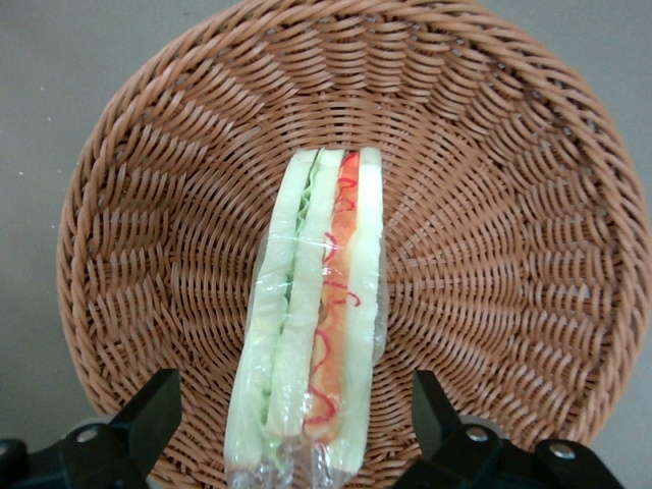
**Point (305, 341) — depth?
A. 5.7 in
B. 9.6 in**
A

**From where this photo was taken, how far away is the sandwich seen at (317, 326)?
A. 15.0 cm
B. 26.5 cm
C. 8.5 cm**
A

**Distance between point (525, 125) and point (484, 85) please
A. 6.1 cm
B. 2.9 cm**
B

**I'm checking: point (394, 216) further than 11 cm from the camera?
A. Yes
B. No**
A

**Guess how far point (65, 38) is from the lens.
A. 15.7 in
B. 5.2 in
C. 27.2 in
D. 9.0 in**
D

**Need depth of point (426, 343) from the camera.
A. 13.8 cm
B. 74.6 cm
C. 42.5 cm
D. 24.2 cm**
D

